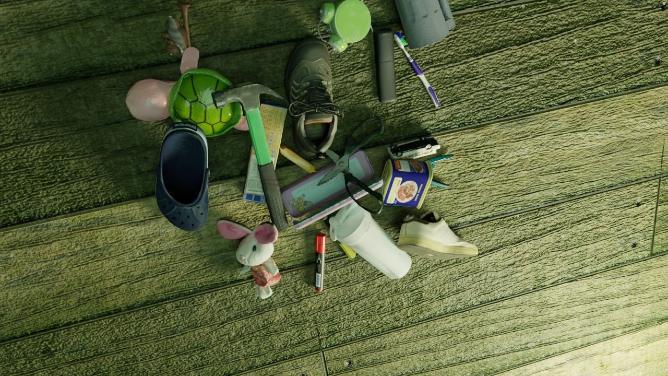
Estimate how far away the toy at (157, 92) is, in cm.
90.2
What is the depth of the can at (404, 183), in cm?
106.1
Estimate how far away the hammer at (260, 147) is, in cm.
93.7
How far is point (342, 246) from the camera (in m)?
1.103
